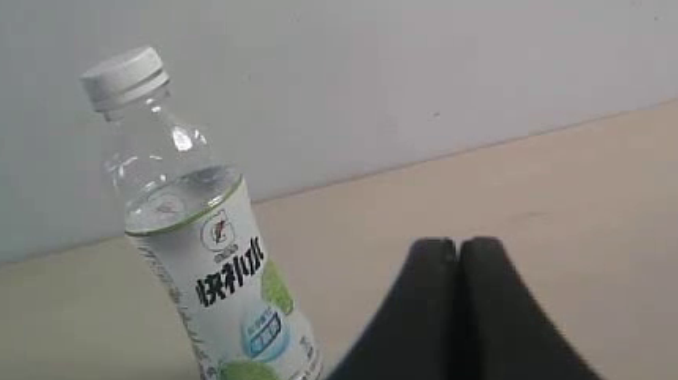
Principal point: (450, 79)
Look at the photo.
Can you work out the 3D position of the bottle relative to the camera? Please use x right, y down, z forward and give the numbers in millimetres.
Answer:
(-145, 72, 431)
